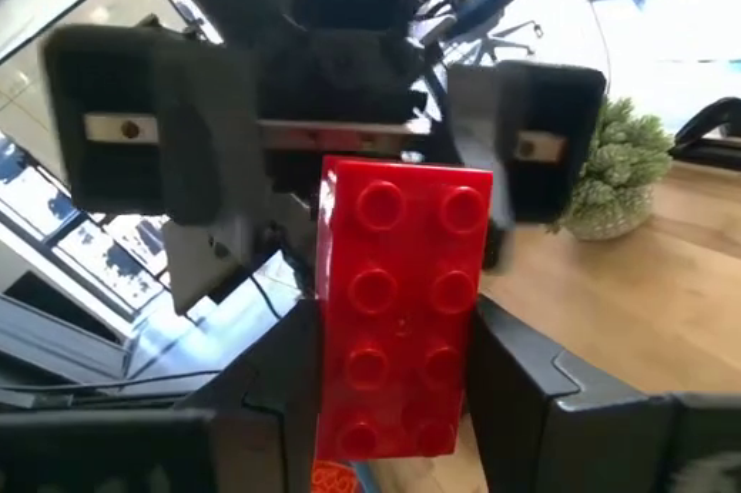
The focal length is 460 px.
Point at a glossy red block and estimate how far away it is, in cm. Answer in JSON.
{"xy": [405, 213], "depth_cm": 8.8}
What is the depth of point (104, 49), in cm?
13.9
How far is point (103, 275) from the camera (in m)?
3.394
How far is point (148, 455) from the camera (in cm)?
3.6
